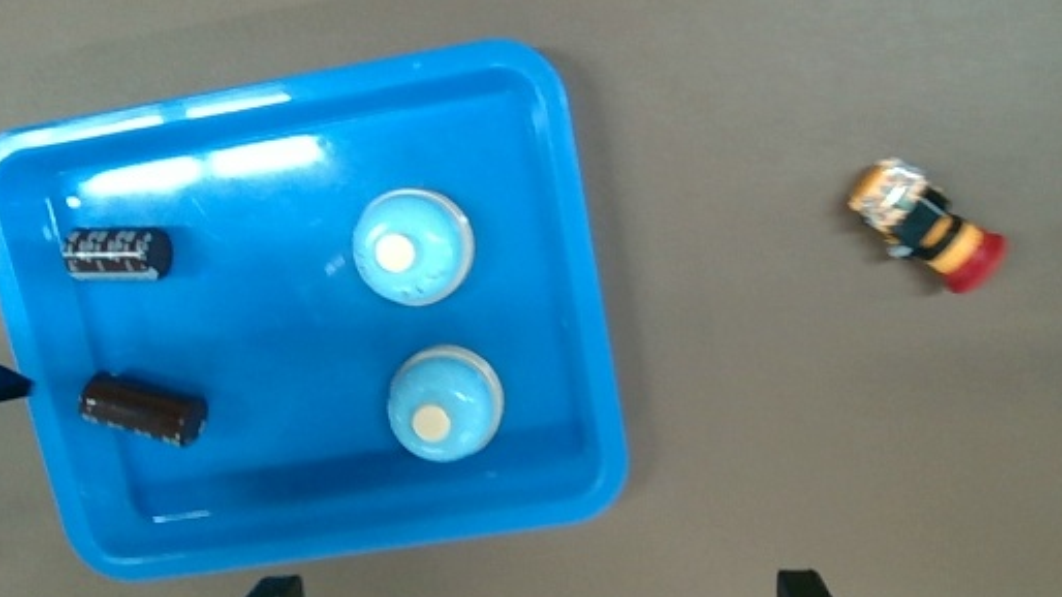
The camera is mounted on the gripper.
- how wide would u say the tray is
Answer in cm. A rough figure will do.
- I'd estimate 32 cm.
